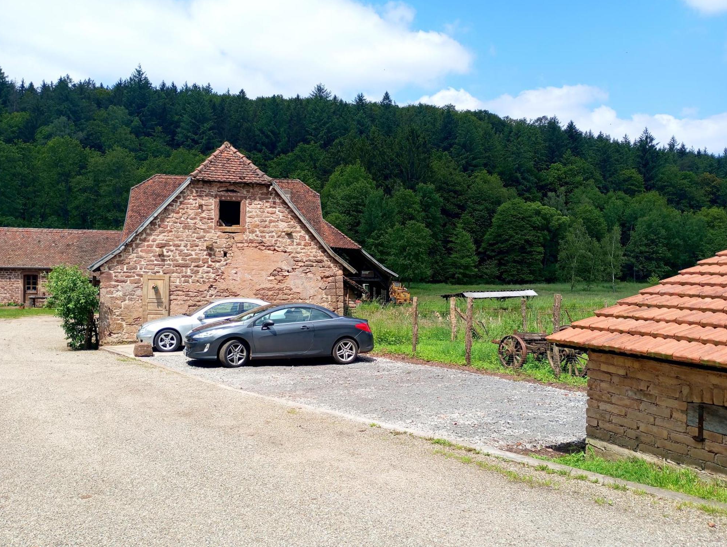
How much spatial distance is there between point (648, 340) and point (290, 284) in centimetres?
1535

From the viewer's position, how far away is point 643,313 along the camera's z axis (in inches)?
279

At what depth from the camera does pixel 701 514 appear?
509 cm

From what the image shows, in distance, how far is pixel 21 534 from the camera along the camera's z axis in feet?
14.8

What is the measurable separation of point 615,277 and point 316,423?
7867 centimetres

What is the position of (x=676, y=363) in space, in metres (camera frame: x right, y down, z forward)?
(3.15, 0.90, 6.10)

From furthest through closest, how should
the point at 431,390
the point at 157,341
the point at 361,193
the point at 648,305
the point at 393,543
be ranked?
the point at 361,193 → the point at 157,341 → the point at 431,390 → the point at 648,305 → the point at 393,543

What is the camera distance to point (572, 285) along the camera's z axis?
237ft

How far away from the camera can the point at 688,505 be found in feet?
17.4

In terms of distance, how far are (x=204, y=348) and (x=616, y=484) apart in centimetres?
997

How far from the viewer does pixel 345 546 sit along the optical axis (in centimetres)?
436

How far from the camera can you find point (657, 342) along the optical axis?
629 centimetres

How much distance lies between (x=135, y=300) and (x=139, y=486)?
48.0ft

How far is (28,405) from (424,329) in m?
12.1

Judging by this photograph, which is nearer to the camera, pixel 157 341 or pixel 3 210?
pixel 157 341

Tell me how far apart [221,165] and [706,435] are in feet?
56.9

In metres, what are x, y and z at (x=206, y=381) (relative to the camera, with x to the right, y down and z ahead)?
(-3.04, 2.10, 11.77)

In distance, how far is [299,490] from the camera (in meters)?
5.59

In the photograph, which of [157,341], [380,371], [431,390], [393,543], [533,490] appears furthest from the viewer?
[157,341]

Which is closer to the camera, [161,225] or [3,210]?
[161,225]

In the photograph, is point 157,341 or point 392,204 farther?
point 392,204

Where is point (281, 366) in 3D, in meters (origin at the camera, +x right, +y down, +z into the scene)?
(-1.94, 2.20, 14.37)

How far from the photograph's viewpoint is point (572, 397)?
36.6ft
